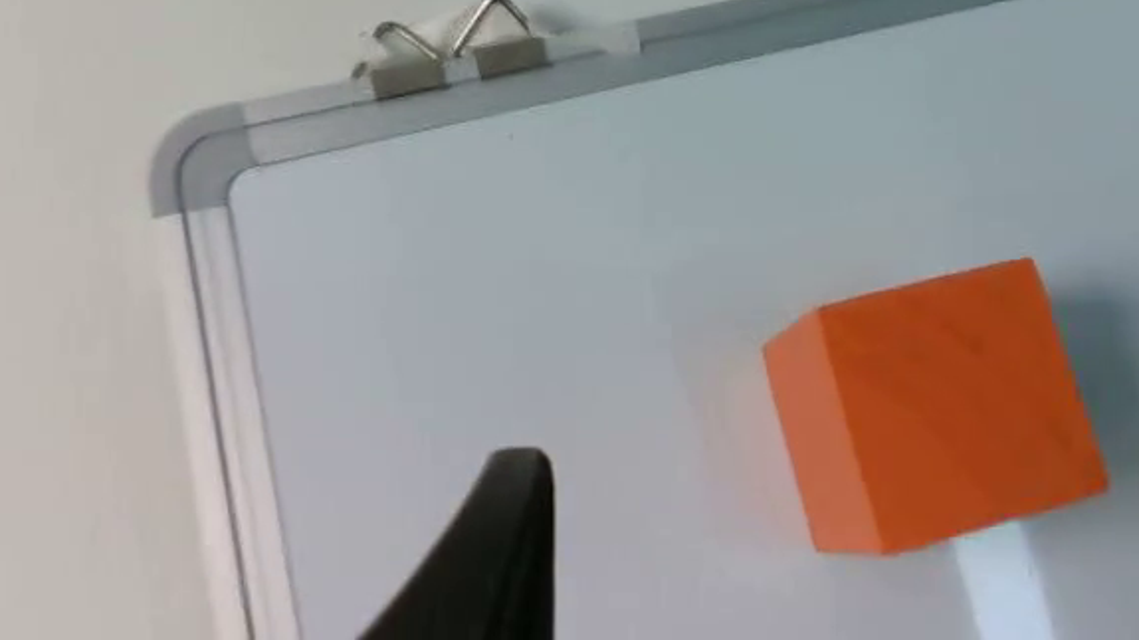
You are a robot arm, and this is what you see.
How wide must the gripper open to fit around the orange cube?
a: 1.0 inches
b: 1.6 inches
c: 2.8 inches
c: 2.8 inches
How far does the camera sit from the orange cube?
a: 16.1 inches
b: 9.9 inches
b: 9.9 inches
